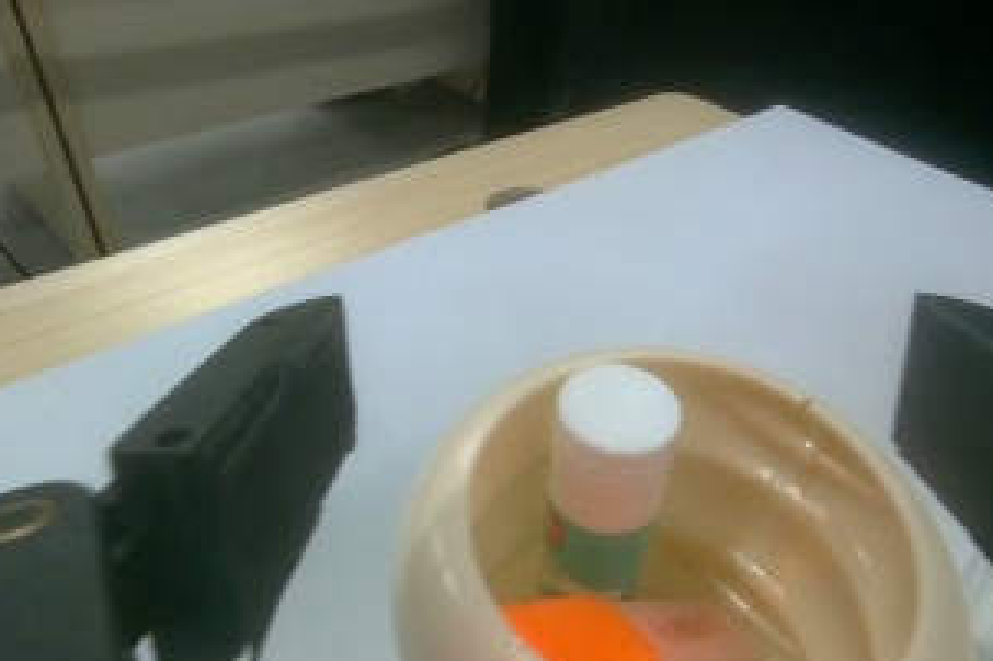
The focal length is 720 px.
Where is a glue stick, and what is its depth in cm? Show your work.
Pixel: (616, 406)
Opposite edges: (550, 476), (661, 486)
Apparent size = sqrt((661 - 550)^2 + (486 - 476)^2) = 111 px
True size: about 2.3 cm
Distance from the camera = focal length * true size / apparent size = 720 * 2.3 / 111 = 14.9 cm
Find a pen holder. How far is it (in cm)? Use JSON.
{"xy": [794, 534], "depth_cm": 16.3}
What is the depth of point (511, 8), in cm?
150.3
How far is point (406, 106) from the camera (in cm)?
210.8
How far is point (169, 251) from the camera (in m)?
0.372
